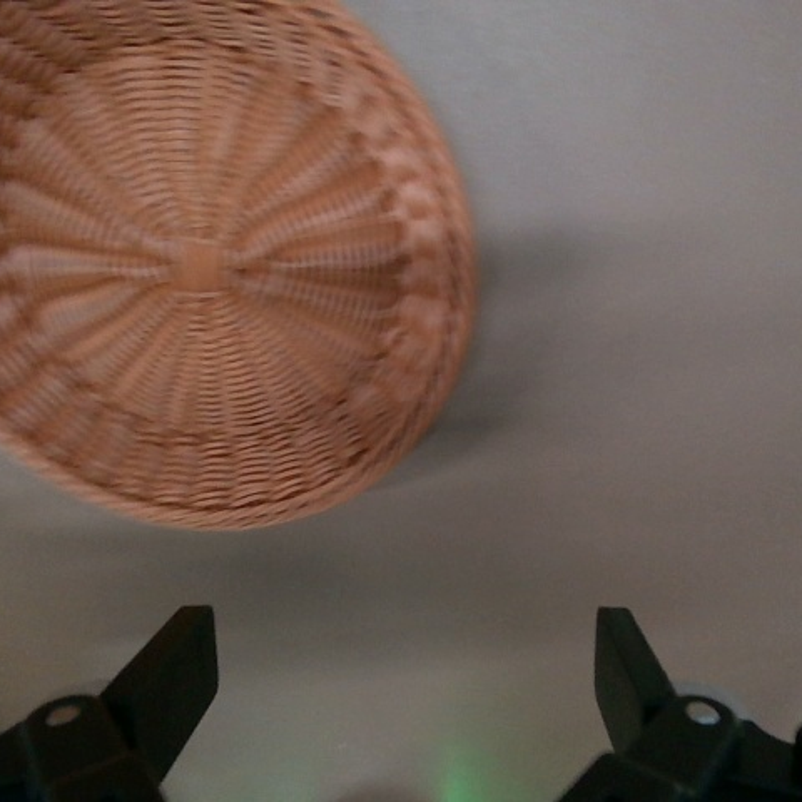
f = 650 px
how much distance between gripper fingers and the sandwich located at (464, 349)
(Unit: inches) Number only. Can't see any sandwich.
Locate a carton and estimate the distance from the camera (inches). Can't see any carton.
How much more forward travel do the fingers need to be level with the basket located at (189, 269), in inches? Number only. 8.5
